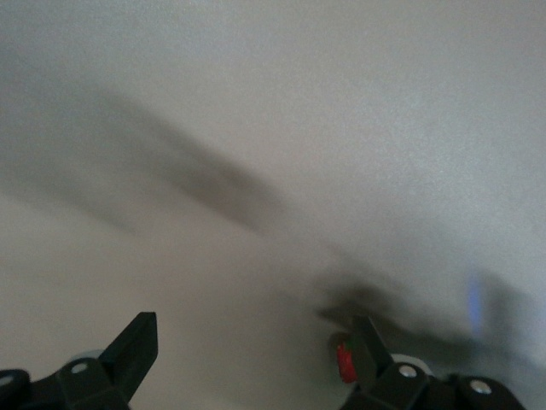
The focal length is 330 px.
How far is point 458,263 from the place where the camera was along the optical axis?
0.256 meters

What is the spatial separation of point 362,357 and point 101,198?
198 mm

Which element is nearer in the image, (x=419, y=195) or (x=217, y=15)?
(x=217, y=15)

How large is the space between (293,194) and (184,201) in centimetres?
7.7

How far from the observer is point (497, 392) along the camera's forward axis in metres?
0.093

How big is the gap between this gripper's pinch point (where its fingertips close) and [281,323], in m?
0.111

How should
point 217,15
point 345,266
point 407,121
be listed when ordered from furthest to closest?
1. point 345,266
2. point 407,121
3. point 217,15

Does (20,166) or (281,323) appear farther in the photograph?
(281,323)

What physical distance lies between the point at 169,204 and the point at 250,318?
0.112 m

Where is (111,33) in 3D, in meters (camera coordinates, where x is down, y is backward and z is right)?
(-0.106, -0.198, -0.099)

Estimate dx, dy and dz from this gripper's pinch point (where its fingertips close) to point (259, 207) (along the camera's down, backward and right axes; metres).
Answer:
(-0.063, -0.072, -0.001)

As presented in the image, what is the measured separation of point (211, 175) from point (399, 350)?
0.707ft

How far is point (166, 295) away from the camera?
25.8 centimetres

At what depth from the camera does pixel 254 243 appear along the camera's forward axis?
24.6 cm

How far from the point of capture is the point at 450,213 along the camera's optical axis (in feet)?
0.793

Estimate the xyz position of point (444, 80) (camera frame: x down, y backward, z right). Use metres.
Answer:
(-0.082, -0.211, 0.108)

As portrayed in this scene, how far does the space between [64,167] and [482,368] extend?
14.75 inches

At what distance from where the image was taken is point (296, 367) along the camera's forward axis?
28.4cm

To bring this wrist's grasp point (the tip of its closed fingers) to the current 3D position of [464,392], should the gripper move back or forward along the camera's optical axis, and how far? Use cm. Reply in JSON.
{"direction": "back", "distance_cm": 7.0}

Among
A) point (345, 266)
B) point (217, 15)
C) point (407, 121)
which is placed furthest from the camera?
point (345, 266)

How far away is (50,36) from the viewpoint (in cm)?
19.7

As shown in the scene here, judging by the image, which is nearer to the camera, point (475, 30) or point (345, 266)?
point (475, 30)

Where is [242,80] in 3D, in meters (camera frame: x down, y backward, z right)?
(-0.081, -0.209, -0.021)

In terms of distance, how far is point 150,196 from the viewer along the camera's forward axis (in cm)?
23.2

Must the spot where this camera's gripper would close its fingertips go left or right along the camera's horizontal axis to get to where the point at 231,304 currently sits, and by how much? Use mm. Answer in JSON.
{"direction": "left", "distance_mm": 25}

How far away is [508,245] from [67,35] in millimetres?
336

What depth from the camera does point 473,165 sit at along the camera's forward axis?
0.229 m
